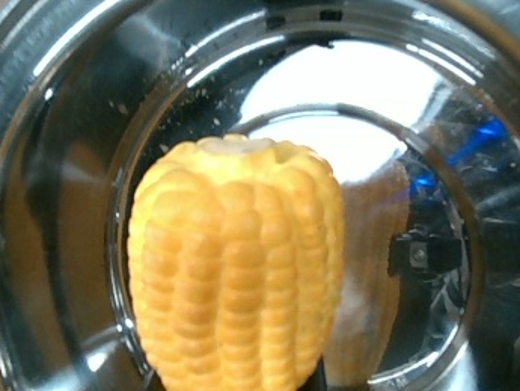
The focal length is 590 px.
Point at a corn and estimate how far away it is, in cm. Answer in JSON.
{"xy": [237, 216], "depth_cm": 11.4}
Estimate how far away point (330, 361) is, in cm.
25.2
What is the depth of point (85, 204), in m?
0.230
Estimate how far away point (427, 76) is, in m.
0.218
